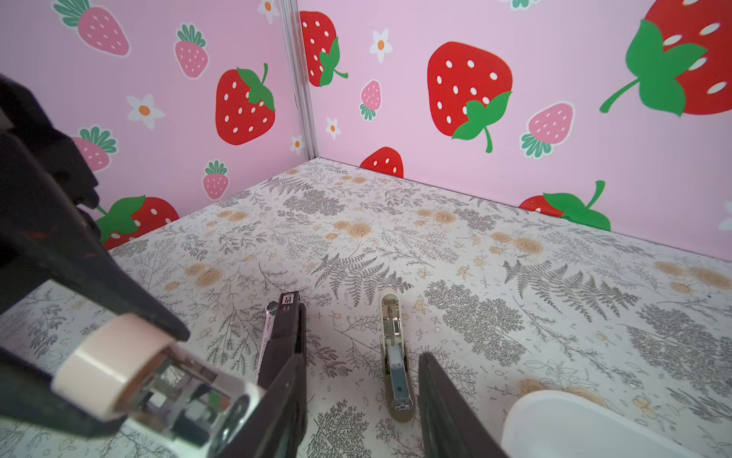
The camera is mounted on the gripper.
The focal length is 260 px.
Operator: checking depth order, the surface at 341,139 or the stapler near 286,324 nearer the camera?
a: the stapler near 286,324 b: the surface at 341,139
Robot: a
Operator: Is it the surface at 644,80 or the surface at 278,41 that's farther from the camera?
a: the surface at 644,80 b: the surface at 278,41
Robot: b
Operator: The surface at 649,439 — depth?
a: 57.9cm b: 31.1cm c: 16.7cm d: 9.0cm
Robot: c
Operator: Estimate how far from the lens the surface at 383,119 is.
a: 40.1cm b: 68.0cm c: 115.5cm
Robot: b
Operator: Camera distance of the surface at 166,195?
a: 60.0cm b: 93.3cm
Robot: a
